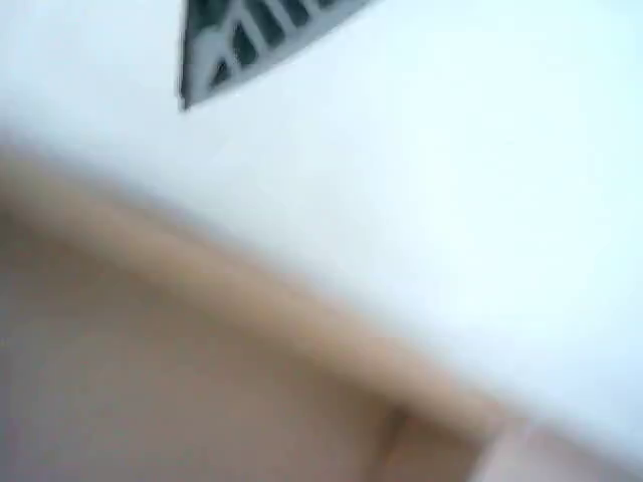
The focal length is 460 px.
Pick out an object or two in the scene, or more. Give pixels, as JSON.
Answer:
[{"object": "tan band", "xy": [252, 291]}]

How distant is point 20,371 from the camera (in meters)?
0.236
